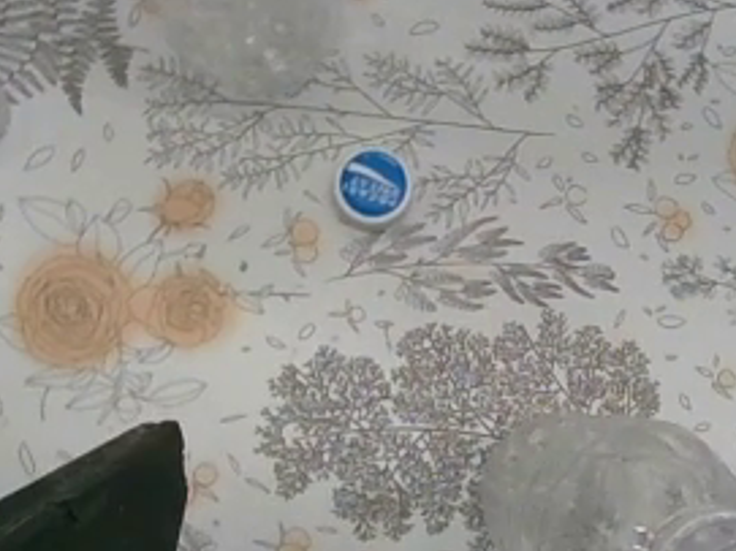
How wide is the blue-topped bottle cap @ x=373, y=183 where the fingers would close on it? [centimeters] Tell me briefly.
About 2.8 cm.
Find the depth of the blue-topped bottle cap @ x=373, y=183. [centimeters] Tell me briefly.
It's 39.4 cm away.
